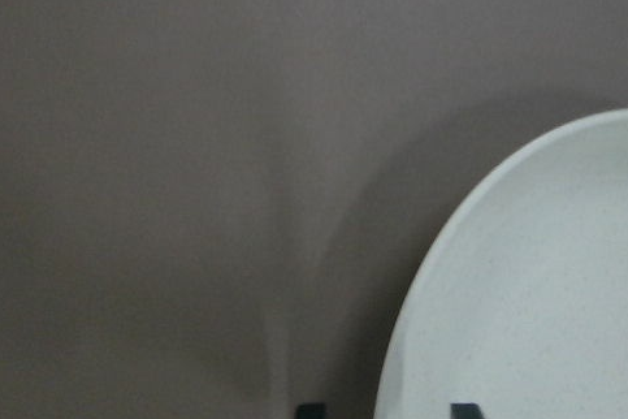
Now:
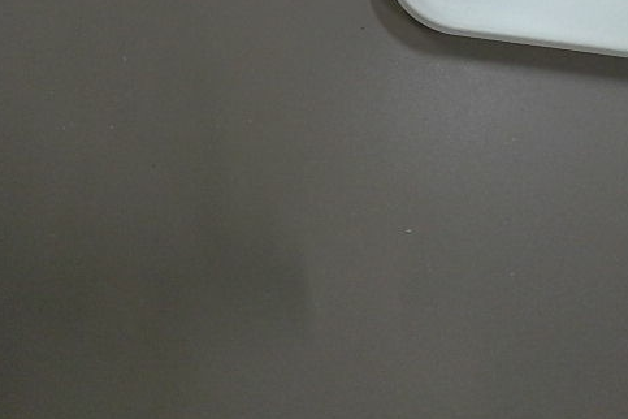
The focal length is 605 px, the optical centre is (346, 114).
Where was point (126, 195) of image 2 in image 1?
out of view
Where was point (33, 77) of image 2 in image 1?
out of view
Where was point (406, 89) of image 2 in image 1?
out of view
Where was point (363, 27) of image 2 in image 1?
out of view
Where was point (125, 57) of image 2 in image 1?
out of view
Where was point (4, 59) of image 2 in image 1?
out of view
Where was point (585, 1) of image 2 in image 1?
out of view
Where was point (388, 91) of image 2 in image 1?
out of view
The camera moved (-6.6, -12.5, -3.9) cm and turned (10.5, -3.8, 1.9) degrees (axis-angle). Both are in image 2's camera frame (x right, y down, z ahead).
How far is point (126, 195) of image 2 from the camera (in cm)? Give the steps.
Same point in image 1: out of view, so can't triangulate
Depth ≈ 24.2 cm
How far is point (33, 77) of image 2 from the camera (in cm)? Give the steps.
Same point in image 1: out of view, so can't triangulate
Depth ≈ 25.2 cm
